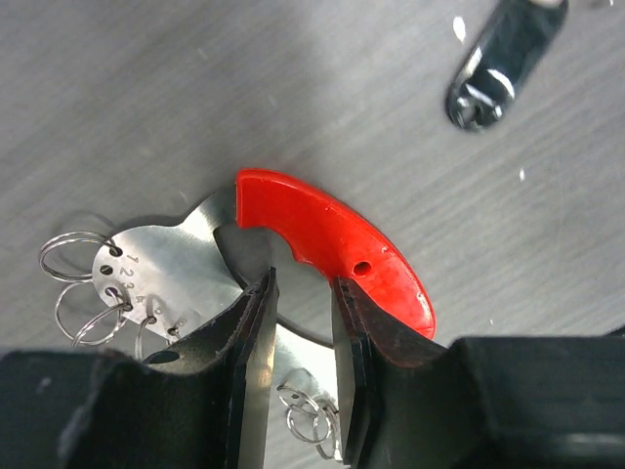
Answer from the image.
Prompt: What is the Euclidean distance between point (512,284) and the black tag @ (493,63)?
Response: 10.1 cm

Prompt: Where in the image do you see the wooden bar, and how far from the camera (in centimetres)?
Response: wooden bar not visible

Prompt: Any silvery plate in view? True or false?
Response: true

